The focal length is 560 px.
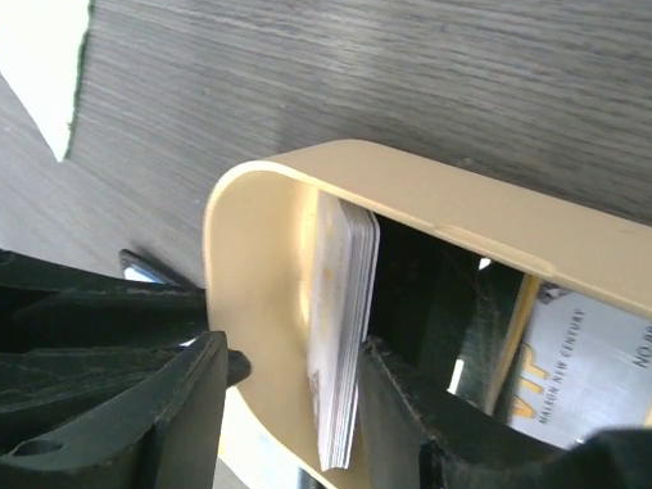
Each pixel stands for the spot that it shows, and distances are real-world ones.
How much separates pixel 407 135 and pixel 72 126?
0.774ft

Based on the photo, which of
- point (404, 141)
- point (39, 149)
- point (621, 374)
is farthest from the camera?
point (39, 149)

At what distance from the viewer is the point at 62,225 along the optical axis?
38.8 cm

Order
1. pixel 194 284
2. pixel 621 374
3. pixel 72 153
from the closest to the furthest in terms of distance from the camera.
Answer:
pixel 621 374
pixel 194 284
pixel 72 153

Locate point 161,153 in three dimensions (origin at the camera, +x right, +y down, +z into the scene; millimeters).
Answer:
(-78, -43, 262)

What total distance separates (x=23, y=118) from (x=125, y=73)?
15.7 cm

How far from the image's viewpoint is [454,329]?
0.143 metres

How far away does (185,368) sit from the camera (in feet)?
0.362

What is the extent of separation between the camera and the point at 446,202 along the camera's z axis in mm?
118

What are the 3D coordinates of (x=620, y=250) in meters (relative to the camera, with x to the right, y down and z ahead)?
(0.053, 0.001, 0.102)

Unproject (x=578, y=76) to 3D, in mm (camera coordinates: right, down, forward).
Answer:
(56, -37, 128)

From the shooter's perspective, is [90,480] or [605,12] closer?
[90,480]

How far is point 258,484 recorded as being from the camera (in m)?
0.279

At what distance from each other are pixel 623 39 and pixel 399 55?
5.7cm

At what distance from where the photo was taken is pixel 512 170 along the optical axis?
0.146 m

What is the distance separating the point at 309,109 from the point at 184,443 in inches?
4.96

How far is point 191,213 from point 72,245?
17.1 centimetres

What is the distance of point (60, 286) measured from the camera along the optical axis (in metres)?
0.169

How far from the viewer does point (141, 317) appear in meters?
0.183

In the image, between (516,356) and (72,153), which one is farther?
(72,153)

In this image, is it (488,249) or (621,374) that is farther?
(621,374)

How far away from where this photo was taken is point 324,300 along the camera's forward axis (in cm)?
16.0

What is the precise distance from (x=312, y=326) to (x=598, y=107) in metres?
0.097
